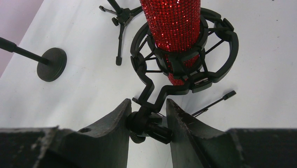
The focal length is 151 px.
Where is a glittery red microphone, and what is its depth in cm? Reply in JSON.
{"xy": [173, 24], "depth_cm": 10.4}
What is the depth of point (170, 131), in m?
0.112
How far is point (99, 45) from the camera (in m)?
0.420
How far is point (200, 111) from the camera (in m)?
0.278
